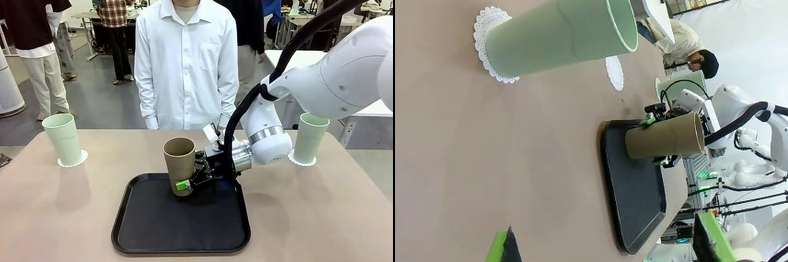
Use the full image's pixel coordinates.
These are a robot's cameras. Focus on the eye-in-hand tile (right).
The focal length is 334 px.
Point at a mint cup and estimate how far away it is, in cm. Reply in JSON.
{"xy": [563, 31], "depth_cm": 31.8}
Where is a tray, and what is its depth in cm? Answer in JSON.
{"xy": [631, 195], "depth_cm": 67.2}
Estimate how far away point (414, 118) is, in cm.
25.5
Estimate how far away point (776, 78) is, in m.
3.401
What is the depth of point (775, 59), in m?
3.387
